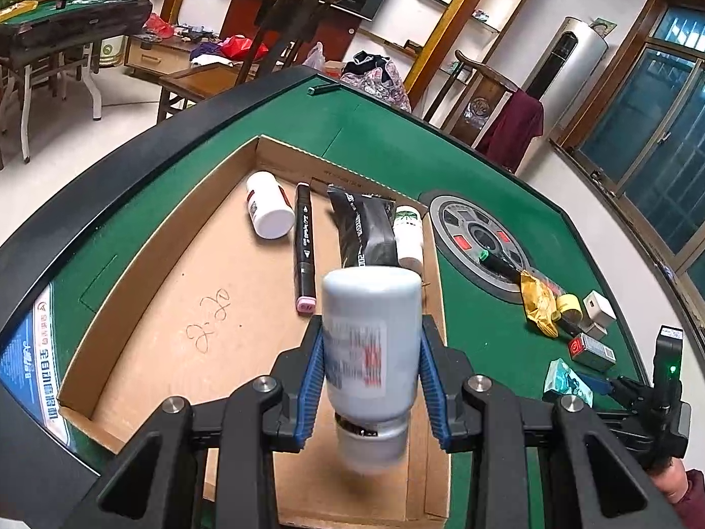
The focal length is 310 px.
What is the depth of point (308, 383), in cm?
7.9
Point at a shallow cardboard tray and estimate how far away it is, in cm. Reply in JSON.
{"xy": [135, 307], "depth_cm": 14.5}
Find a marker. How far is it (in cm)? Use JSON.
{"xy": [304, 246], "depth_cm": 24.2}
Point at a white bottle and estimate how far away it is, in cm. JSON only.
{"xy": [371, 348], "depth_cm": 8.8}
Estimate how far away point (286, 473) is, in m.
0.130
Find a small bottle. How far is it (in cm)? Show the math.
Pixel: (270, 206)
Edge pixels: (247, 210), (289, 199)
Size in pixels = √((289 - 247)² + (210 - 199)²) = 43 px
Actual size ≈ 3.5 cm
Depth = focal length · actual size / size in pixels = 310 · 3.5 / 43 = 25.2 cm
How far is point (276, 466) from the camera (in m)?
0.131
